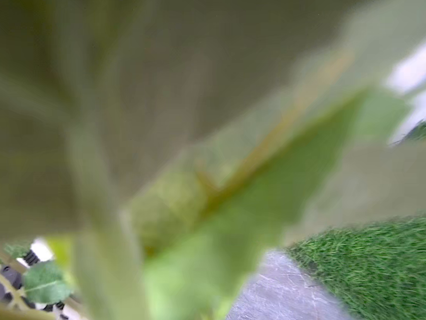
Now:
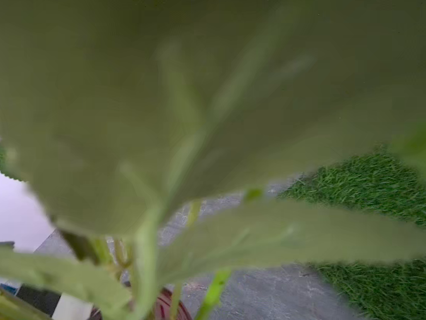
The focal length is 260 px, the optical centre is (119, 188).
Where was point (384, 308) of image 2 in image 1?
[380, 317]
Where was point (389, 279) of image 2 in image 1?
[386, 292]
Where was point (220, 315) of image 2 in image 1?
[231, 318]
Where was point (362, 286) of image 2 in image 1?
[361, 297]
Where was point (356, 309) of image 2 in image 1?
[355, 317]
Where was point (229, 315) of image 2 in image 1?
[239, 319]
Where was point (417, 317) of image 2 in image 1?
out of view
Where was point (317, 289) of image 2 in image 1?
[321, 299]
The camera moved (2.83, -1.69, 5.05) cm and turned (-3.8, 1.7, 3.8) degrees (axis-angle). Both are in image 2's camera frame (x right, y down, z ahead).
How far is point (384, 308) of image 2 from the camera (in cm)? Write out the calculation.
Match in image 1: (380, 317)
Lens distortion: small, but non-square pixels can throw off triangulation
Depth ≈ 26.6 cm
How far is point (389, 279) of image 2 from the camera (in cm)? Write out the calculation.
Match in image 1: (386, 292)
Lens distortion: small, but non-square pixels can throw off triangulation
Depth ≈ 27.6 cm
